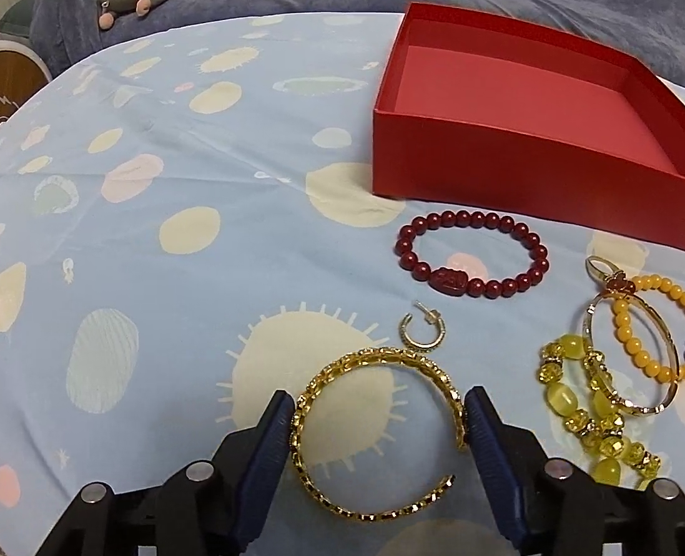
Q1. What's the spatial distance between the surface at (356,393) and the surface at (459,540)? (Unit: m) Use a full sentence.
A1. The distance from the surface at (356,393) to the surface at (459,540) is 0.064 m.

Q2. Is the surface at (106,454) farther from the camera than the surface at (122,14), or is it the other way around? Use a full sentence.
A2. Checking the surface at (106,454) against the surface at (122,14), the farther from the camera turns out to be the surface at (122,14).

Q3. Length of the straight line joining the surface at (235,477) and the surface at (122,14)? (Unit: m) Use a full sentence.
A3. The direct distance between the surface at (235,477) and the surface at (122,14) works out to 1.225 m.

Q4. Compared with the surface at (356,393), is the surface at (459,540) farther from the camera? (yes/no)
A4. No.

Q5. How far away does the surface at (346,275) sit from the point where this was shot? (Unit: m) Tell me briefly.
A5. The camera depth at the surface at (346,275) is 0.164 m.

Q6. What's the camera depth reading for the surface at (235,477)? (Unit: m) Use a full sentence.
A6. In camera coordinates, the surface at (235,477) has a depth of 0.074 m.

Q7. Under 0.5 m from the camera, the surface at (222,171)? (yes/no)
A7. Yes.

